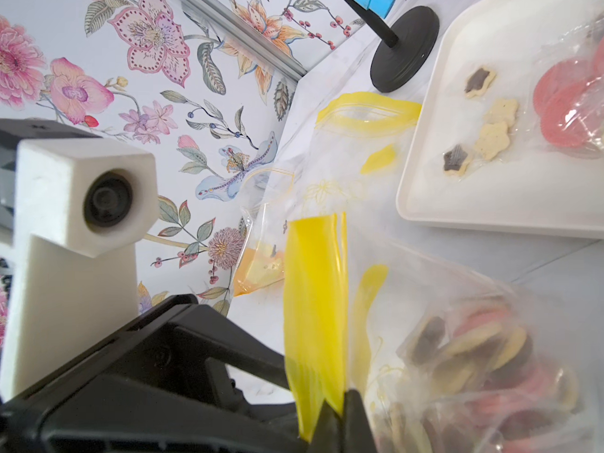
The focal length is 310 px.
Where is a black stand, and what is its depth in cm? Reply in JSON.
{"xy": [407, 41], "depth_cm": 41.5}
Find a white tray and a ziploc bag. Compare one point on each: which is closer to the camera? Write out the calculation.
White tray: pixel (547, 192), depth ~ 22.7 cm
Ziploc bag: pixel (348, 172), depth ~ 45.4 cm
Compare the depths: 22.7 < 45.4
Closer to the camera: white tray
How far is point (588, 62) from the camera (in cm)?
21.2
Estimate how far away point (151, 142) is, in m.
0.638
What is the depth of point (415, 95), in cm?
39.3
